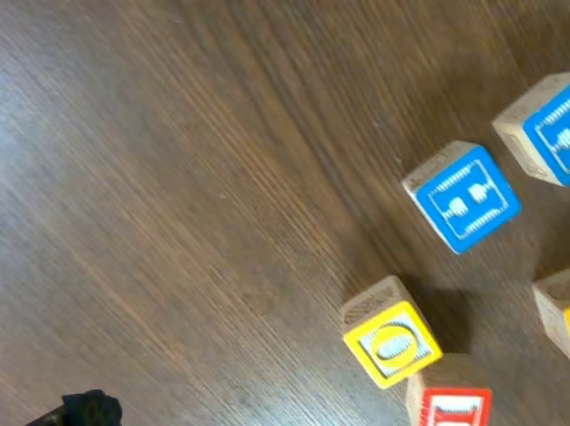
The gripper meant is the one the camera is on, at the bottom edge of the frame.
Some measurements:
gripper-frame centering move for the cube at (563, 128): right 0.08 m, up 0.04 m
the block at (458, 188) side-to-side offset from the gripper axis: right 0.04 m
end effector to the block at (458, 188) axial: 0.09 m
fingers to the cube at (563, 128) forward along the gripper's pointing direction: 0.09 m
